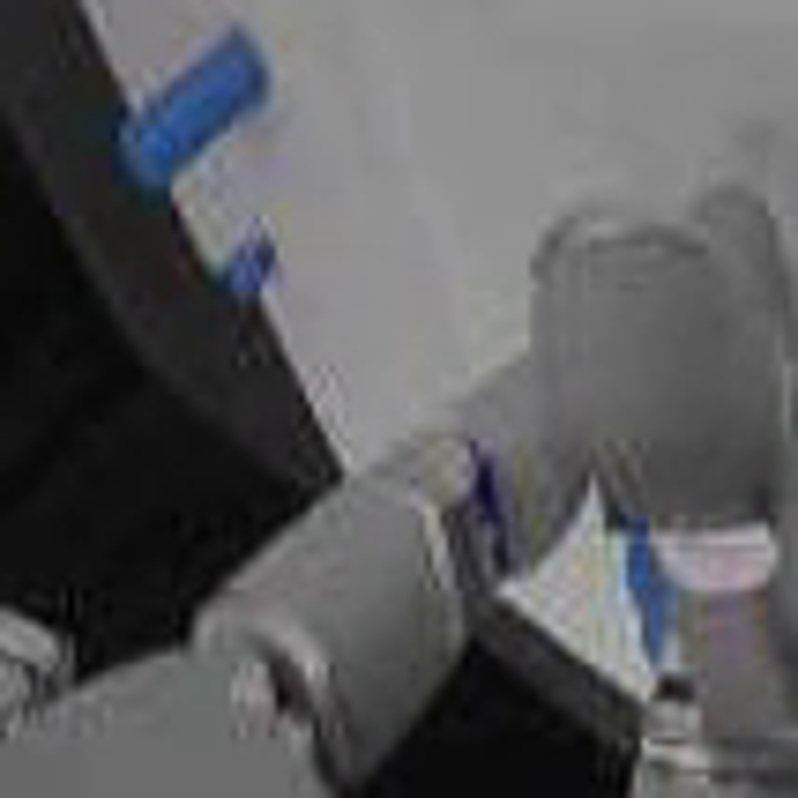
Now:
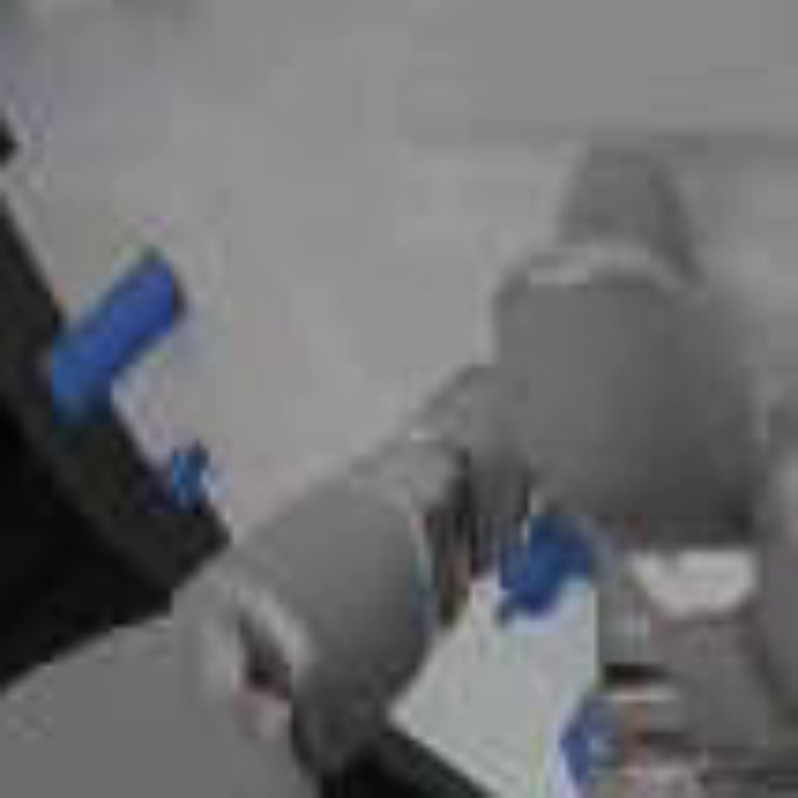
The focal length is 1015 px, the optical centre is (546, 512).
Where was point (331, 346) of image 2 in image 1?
[415, 133]
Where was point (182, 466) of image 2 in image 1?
[246, 265]
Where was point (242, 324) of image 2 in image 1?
[321, 105]
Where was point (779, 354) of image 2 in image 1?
out of view
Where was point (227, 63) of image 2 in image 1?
out of view
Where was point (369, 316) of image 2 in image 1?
[457, 100]
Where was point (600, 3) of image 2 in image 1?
out of view
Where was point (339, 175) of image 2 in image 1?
out of view
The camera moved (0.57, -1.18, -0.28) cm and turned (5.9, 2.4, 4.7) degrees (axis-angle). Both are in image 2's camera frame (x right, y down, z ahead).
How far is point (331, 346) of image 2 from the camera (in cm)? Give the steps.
Same point in image 1: (415, 133)
Lens distortion: too large to triangulate
Depth by eye ≈ 22.3 cm
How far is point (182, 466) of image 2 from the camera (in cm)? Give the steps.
Same point in image 1: (246, 265)
Lens distortion: too large to triangulate
Depth by eye ≈ 30.0 cm
